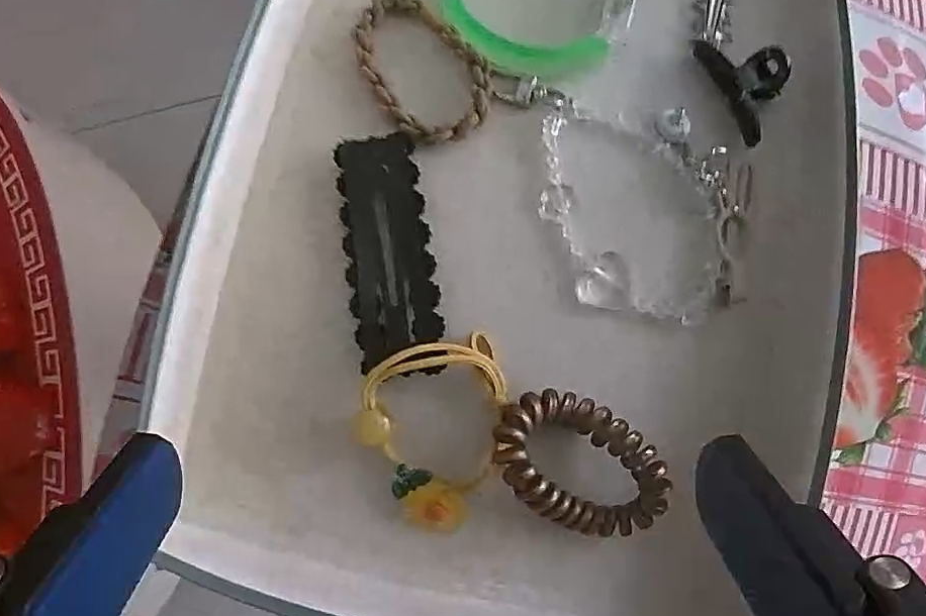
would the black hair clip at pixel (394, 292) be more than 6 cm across no
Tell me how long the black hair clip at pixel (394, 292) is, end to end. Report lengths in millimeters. roughly 70 mm
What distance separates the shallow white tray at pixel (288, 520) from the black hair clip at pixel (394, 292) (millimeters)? roughly 85 mm
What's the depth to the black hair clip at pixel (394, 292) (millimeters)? roughly 198 mm
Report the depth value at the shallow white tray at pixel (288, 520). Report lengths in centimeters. roughly 19.2 cm
